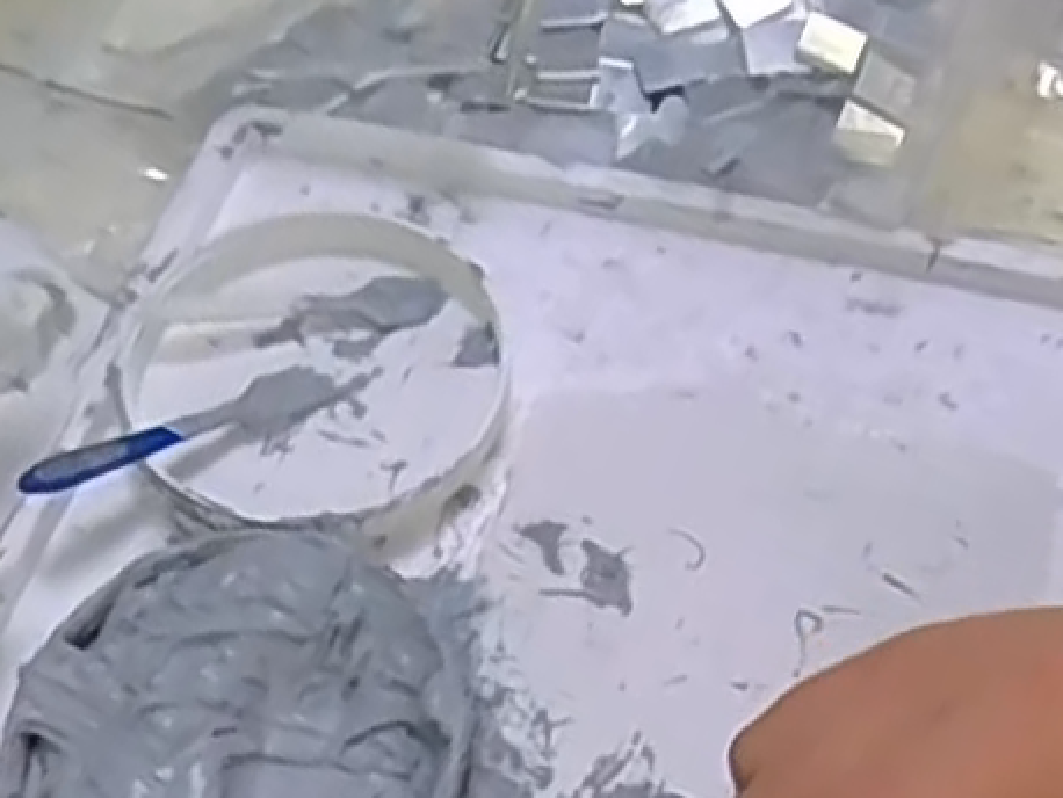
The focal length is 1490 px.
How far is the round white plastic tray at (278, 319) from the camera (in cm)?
38.8
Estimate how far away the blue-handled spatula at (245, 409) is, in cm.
37.0
